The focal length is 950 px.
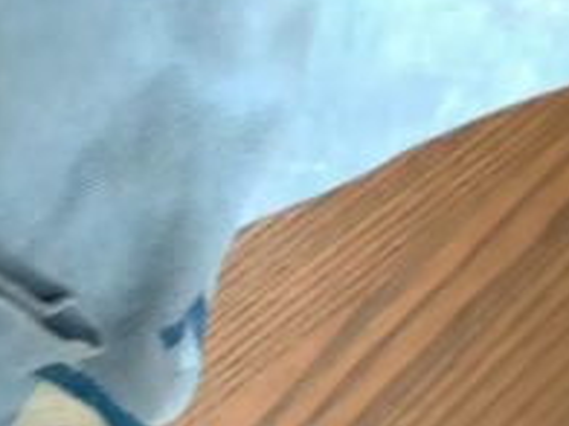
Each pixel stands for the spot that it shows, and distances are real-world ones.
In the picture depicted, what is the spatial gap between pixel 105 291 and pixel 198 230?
0.02 meters

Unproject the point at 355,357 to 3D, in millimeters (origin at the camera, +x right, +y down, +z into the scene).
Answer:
(15, 32, 216)

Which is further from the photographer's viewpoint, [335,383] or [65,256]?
[335,383]

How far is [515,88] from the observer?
0.670 feet

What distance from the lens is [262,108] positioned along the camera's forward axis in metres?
0.17

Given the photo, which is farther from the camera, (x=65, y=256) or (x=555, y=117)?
(x=555, y=117)

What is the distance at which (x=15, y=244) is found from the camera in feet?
0.47

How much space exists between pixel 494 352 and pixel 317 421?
4.9 cm

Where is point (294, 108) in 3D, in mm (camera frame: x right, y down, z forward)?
(1, -19, 172)

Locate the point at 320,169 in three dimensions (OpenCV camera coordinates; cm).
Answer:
(0.6, -0.9, 18.5)

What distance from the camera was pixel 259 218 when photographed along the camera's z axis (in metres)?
0.18

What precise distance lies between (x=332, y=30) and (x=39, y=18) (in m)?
0.06

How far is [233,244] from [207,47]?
4.6 centimetres

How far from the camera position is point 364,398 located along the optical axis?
223mm

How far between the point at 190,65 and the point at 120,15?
0.01 meters

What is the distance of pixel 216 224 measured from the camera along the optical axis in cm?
16.3

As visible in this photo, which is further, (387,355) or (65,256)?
(387,355)

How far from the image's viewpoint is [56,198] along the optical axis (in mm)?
147

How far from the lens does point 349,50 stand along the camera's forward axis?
176 mm

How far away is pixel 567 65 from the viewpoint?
20.8 cm

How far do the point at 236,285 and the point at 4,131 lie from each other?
0.07 meters
